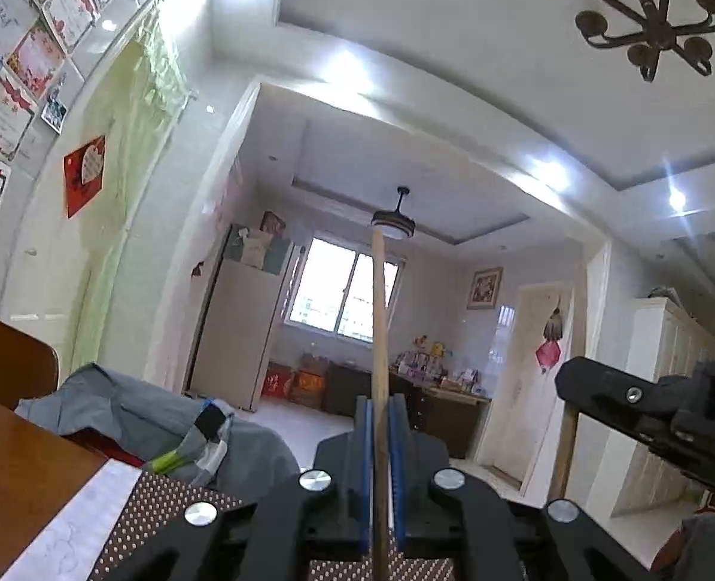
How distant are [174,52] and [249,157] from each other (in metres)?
1.86

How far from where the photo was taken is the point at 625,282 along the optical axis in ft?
9.02

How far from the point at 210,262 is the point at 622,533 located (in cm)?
413.1

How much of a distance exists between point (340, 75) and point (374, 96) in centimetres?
28.3

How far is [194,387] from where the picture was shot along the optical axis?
3241 mm

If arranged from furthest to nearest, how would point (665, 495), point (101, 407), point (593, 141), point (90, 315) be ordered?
point (665, 495) → point (593, 141) → point (90, 315) → point (101, 407)

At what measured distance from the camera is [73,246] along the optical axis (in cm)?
140.7

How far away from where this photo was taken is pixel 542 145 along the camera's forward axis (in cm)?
216.1

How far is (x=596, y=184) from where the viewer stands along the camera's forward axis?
2284 mm

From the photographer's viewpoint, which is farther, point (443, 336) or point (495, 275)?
point (443, 336)

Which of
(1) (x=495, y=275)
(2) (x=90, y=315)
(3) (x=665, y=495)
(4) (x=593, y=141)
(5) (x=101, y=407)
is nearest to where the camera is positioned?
(5) (x=101, y=407)

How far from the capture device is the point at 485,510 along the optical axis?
6.4 centimetres

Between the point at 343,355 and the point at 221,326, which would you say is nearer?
the point at 221,326

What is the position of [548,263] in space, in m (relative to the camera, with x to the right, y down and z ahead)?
(2.044, -0.316, 3.591)

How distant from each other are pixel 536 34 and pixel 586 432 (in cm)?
296.8

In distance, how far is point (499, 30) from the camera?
1.44 metres

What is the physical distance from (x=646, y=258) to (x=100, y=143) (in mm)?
4399

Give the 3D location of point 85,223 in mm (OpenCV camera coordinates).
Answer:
(-1357, -358, 1455)

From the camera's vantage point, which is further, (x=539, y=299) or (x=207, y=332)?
(x=539, y=299)

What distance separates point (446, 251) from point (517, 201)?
7.741ft

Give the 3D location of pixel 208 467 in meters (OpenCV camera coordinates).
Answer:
(-0.239, 0.273, 0.499)

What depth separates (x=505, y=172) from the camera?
249.0cm

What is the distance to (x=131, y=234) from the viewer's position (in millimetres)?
1840
